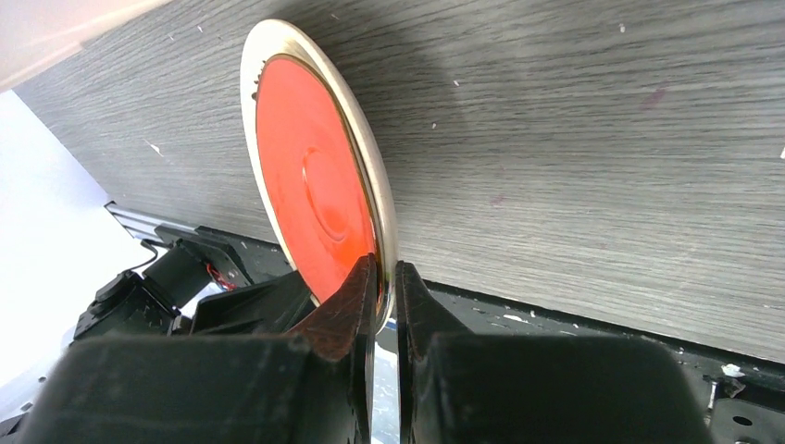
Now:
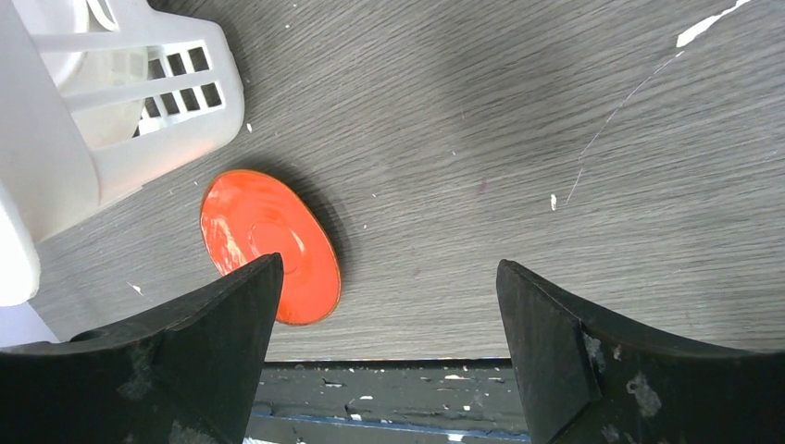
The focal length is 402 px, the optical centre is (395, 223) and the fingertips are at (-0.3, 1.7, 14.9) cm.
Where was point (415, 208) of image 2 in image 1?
[519, 113]
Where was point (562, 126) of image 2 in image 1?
out of view
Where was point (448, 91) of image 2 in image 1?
out of view
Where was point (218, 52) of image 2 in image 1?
out of view
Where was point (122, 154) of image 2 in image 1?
out of view
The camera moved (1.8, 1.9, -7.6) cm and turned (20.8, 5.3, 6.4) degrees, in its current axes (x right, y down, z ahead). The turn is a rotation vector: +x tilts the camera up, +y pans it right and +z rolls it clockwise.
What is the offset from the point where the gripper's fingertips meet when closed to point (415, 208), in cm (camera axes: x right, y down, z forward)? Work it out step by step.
In image 1: (519, 113)
Lens distortion: small
Without the rotation = (519, 113) rotated by (-20.8, -5.3, -6.4) degrees = (471, 252)
Shift in x = 471 - 415 = 56 px
Pixels from centre = 471 - 395 = 76 px
Depth = (focal length * move right - pixels from centre * move ahead) / shift = (402 * 1.8 - 76 * (-7.6)) / 56 = (723.6 - (-577.6)) / 56 = 1301.2 / 56 = 23.2 cm
Right of the camera = (x - centre x) * depth / focal length = (415 - 395) * 23.2 / 402 = 1.2 cm
Down from the camera = (y - centre y) * depth / focal length = (208 - 223) * 23.2 / 402 = -0.9 cm
Offset = (right, down, depth) - fingertips = (1.2, -0.9, 23.2) - (-0.3, 1.7, 14.9) = (1.5, -2.6, 8.3) cm
Between the fingers? no
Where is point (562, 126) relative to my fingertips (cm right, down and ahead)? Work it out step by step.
In image 1: out of view, so can't triangulate
Estimated depth ≈ 17.7 cm
Right of the camera = (x - centre x) * depth / focal length = (562 - 395) * 17.7 / 402 = 7.4 cm
Down from the camera = (y - centre y) * depth / focal length = (126 - 223) * 17.7 / 402 = -4.3 cm
Offset = (right, down, depth) - fingertips = (7.4, -4.3, 17.7) - (-0.3, 1.7, 14.9) = (7.7, -6.0, 2.8) cm
Between the fingers? no
